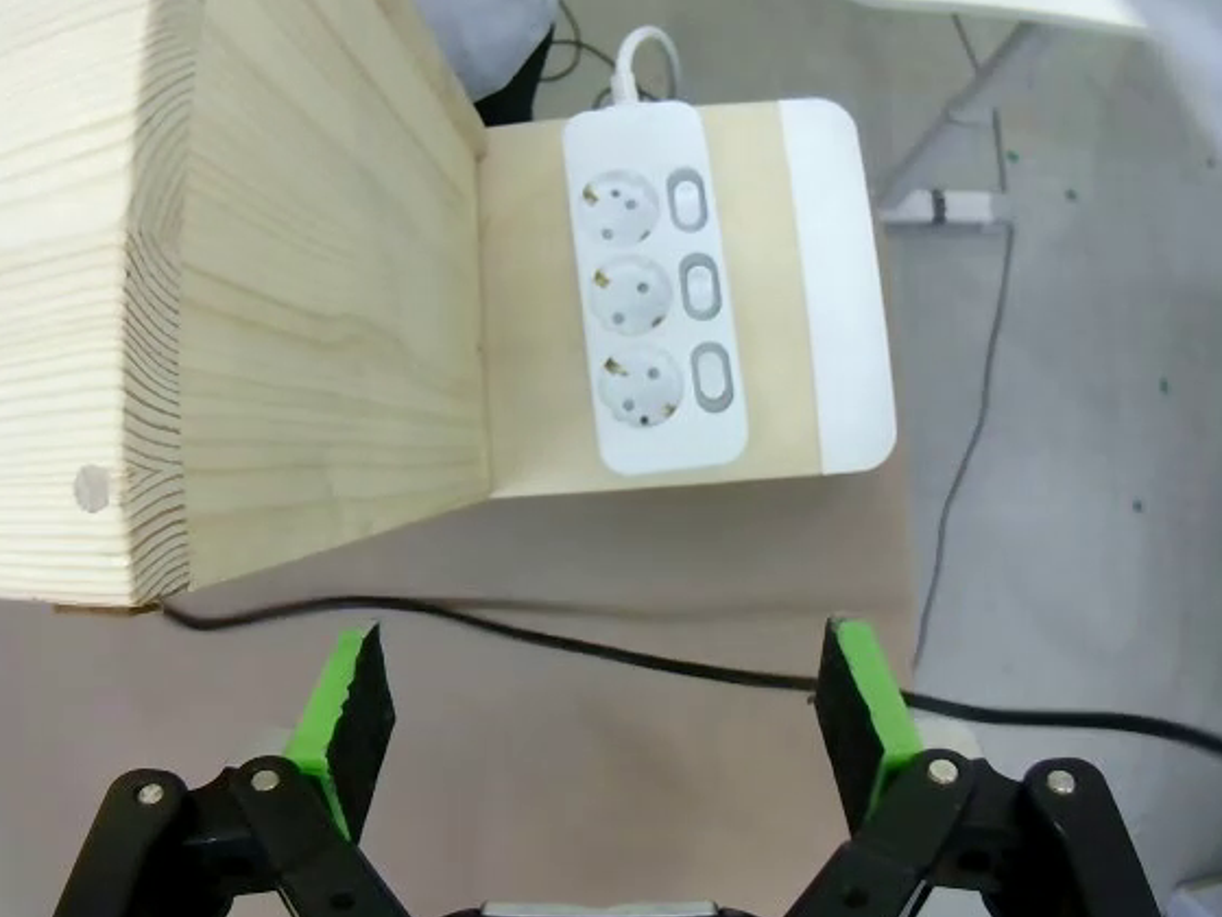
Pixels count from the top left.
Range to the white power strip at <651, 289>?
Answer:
35.8cm
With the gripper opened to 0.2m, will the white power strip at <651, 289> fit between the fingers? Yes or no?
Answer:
yes
